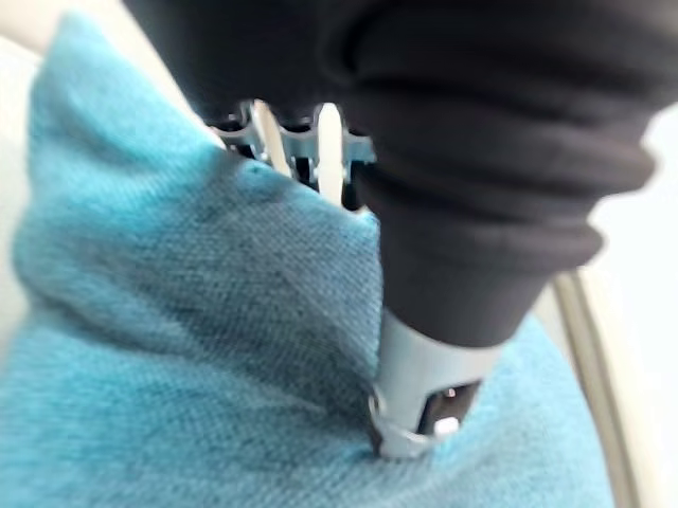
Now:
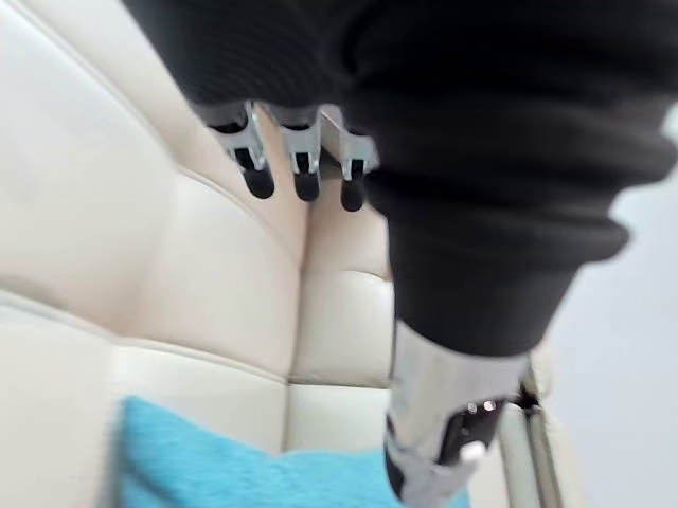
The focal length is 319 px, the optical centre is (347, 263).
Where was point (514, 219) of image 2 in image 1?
on the gripper
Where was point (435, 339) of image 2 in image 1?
on the gripper
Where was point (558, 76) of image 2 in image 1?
on the gripper
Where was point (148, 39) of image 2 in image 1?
on the gripper
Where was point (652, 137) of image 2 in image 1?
on the gripper
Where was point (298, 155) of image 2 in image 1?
on the gripper
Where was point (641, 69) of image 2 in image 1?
on the gripper
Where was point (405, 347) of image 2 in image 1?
on the gripper
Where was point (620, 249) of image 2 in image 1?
on the gripper
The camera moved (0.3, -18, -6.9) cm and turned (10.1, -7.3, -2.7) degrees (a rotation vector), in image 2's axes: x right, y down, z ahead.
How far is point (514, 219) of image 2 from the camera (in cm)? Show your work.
In image 1: it moves with the camera, so can't triangulate
Depth: about 4.8 cm
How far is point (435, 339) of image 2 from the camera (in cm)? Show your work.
In image 1: it moves with the camera, so can't triangulate
Depth: about 6.3 cm
